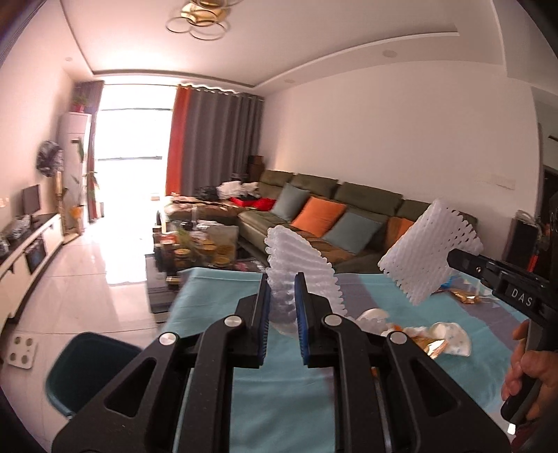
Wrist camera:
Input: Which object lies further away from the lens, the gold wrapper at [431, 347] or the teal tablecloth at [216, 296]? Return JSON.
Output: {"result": "teal tablecloth"}
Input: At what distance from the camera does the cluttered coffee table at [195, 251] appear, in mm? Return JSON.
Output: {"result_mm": 1016}
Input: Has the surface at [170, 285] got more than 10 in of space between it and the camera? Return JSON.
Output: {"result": true}
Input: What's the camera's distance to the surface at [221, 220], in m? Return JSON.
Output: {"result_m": 2.302}
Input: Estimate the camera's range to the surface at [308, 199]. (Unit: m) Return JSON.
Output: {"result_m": 2.238}
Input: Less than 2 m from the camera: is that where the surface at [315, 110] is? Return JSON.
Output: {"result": false}
